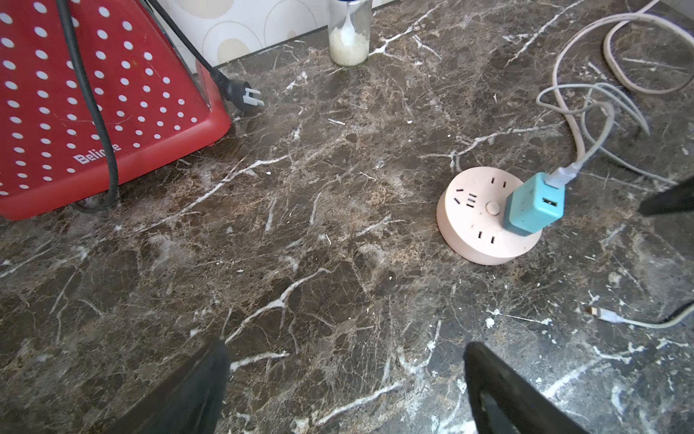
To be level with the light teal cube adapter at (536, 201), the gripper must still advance 5.2 in.
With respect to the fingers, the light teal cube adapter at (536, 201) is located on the right.
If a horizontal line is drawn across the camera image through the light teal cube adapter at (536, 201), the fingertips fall below it.
